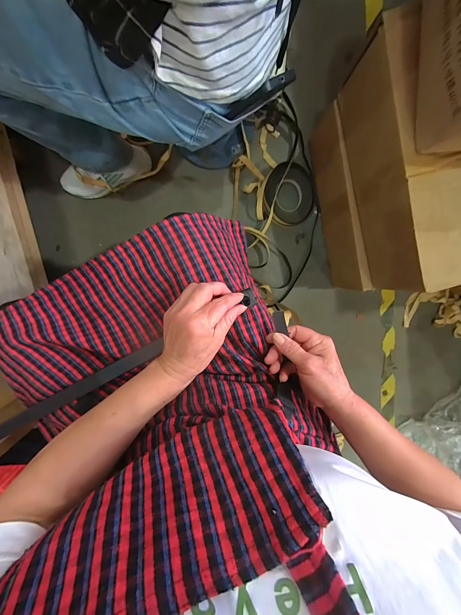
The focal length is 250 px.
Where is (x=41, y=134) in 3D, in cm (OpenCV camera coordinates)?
(-35.1, -32.1, 46.2)

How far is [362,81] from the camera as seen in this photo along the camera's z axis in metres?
0.453

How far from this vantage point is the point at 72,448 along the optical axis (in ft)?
0.779

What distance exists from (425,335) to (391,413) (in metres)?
0.291

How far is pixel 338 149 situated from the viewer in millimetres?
574

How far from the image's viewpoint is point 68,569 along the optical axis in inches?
5.65

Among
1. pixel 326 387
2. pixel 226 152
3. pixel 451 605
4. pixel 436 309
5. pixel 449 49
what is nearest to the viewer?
pixel 451 605

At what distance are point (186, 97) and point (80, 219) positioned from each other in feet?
1.849

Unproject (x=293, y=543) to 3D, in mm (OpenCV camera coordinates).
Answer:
(35, 128, 136)

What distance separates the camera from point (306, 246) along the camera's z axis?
748 mm

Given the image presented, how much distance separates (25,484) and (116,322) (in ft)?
0.632

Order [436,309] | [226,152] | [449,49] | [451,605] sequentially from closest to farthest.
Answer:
[451,605], [449,49], [226,152], [436,309]

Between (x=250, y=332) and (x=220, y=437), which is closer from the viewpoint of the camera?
(x=220, y=437)

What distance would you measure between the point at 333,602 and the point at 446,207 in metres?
0.545

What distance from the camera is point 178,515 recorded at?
0.160 metres

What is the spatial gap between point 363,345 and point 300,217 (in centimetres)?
45.8

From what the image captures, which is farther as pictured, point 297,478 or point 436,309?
point 436,309

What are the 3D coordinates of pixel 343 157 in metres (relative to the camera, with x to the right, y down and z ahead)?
(0.257, -0.342, 0.568)

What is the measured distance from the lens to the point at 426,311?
2.617 ft

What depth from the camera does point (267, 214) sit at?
71.5 centimetres

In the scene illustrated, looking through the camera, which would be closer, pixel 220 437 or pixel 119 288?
pixel 220 437

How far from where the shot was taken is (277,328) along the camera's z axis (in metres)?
0.324

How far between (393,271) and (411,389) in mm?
552
